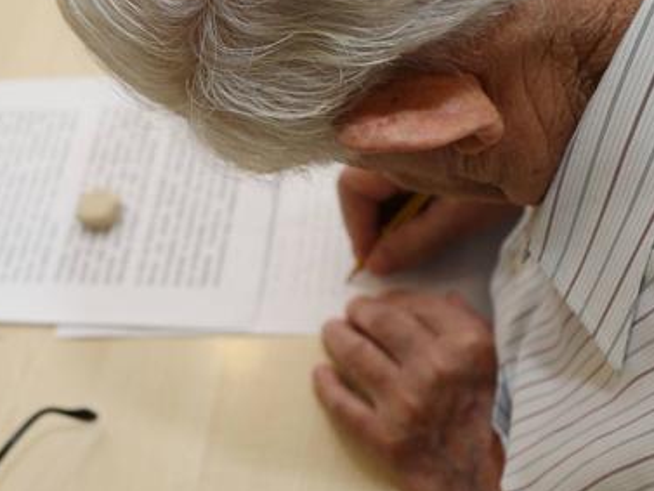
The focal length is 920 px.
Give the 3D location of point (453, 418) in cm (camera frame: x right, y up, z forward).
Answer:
(10, -14, 77)

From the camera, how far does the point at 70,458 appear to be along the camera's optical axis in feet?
2.49

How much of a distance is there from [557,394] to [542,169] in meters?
0.18

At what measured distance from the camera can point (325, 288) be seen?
83 centimetres

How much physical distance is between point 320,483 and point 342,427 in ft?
0.16

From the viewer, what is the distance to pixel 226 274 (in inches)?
32.8

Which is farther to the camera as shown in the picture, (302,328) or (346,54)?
(302,328)

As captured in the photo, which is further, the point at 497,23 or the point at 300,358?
the point at 300,358

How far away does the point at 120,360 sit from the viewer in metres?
0.80

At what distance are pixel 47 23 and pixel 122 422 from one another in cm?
50

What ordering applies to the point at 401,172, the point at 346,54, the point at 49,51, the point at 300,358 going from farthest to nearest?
1. the point at 49,51
2. the point at 300,358
3. the point at 401,172
4. the point at 346,54

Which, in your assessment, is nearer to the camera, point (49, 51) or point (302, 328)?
point (302, 328)

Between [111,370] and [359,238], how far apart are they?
0.81ft

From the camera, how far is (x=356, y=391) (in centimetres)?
77

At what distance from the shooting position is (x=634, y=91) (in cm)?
59

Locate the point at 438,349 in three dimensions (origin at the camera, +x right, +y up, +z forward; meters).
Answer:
(0.09, -0.09, 0.77)

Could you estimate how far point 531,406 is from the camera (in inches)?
28.8

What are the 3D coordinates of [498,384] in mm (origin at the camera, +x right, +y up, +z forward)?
(143, -116, 776)

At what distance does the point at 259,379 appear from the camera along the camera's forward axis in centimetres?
78

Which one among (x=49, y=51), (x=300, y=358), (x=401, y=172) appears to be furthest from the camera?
(x=49, y=51)

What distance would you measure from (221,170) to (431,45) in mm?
381

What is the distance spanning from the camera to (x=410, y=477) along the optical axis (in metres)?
0.71

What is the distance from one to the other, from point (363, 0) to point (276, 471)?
390 millimetres
